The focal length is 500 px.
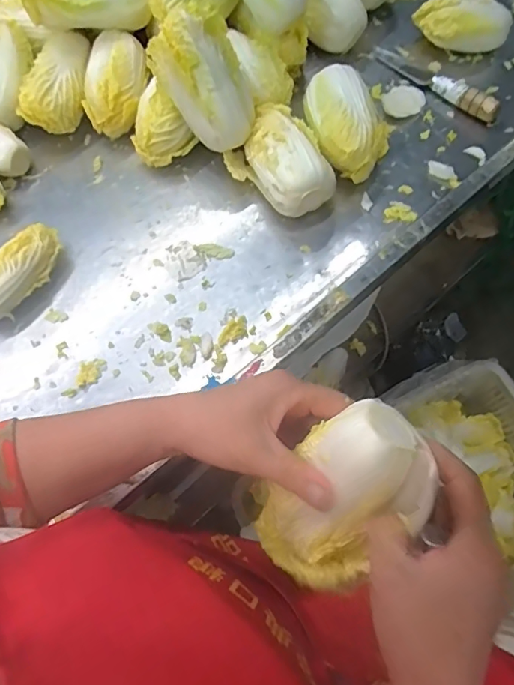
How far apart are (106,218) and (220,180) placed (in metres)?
0.144

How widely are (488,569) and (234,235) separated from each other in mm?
428

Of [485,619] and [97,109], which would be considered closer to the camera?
[485,619]

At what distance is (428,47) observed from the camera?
68.8cm

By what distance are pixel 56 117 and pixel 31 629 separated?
1.927ft

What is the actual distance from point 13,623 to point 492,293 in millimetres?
1453

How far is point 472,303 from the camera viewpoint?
140.1 cm

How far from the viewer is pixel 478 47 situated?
2.131 feet

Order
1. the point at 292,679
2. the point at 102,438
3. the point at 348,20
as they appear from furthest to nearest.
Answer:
the point at 348,20, the point at 102,438, the point at 292,679

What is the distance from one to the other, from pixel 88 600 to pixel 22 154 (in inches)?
22.57

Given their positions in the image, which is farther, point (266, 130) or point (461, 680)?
point (266, 130)

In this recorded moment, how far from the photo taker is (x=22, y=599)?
19.2cm

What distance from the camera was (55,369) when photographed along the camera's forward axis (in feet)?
1.706

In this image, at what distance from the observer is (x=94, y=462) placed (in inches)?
12.62

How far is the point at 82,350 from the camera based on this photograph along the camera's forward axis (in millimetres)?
527

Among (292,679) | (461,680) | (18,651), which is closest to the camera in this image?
(18,651)

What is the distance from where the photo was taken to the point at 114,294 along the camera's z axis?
554 millimetres

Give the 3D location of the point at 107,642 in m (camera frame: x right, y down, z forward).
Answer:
(-0.059, 0.119, 0.198)

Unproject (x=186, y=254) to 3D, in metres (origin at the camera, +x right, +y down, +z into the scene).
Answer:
(-0.081, -0.101, 0.568)

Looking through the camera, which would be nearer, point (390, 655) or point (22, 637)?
point (22, 637)

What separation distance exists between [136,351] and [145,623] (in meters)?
0.338

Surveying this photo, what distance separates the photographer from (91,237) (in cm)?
58.3

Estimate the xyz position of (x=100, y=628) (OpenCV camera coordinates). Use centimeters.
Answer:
(-6.3, 11.6, 20.1)
